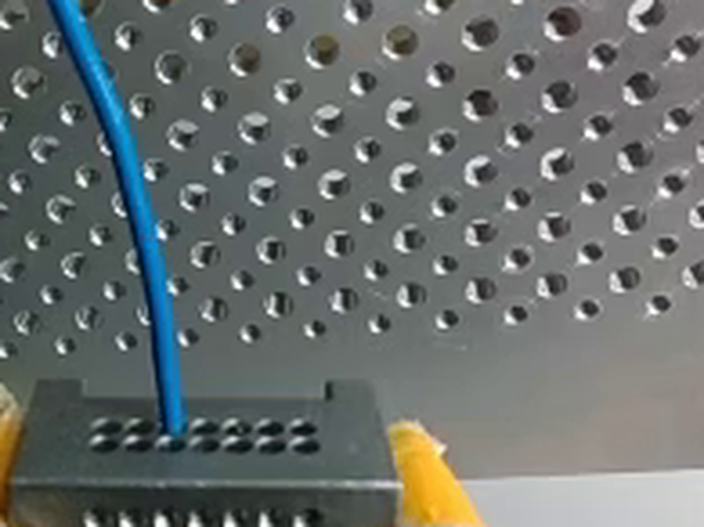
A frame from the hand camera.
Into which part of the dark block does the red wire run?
The wire running into the holes on the top of the block is blue, not red.

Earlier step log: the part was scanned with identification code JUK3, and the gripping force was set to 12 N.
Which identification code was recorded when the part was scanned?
Code JUK3

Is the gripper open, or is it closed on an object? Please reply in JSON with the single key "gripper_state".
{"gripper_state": "closed"}

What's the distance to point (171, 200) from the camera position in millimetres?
312 millimeters

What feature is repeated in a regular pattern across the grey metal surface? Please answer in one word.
Holes

